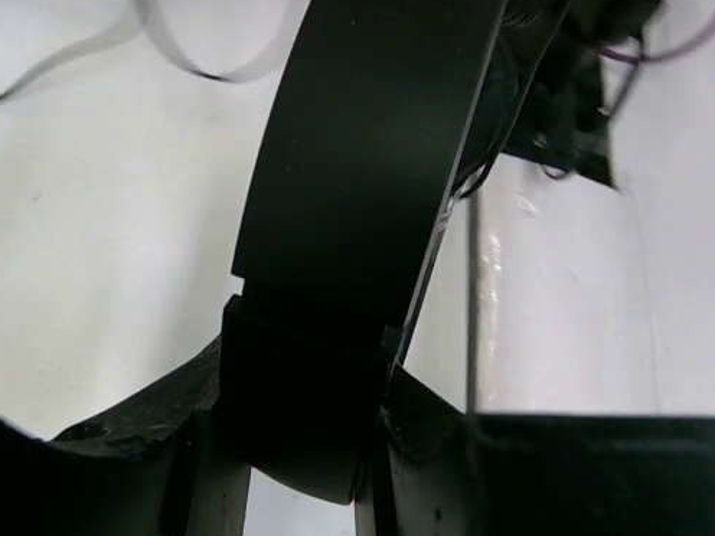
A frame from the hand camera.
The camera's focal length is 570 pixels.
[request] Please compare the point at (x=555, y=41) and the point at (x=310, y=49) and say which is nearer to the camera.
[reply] the point at (x=310, y=49)
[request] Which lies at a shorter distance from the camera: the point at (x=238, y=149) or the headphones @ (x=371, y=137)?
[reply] the headphones @ (x=371, y=137)
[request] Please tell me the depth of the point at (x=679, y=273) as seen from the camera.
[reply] 18.8 in
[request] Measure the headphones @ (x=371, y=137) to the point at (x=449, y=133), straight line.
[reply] 0.4 in
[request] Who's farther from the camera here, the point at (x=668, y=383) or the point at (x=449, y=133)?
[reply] the point at (x=668, y=383)
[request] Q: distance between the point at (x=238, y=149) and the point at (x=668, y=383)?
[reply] 14.2 in
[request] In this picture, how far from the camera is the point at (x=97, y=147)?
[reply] 14.0 in
